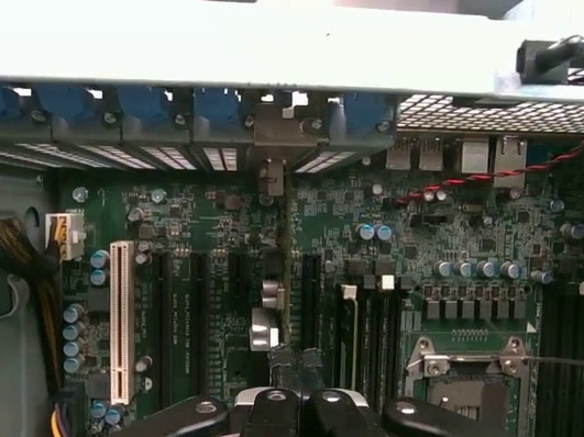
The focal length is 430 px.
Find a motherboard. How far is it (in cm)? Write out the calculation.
Pixel: (204, 271)
Edges: (64, 288), (545, 290)
Span in the image = sqrt((545 - 64)^2 + (290 - 288)^2) = 481 px
Actual span ≈ 27.7 cm
Depth = focal length * actual span / span in the image = 430 * 27.7 / 481 = 24.8 cm
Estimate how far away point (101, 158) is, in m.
0.18
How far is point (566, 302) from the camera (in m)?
0.25
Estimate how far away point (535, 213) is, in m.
0.25
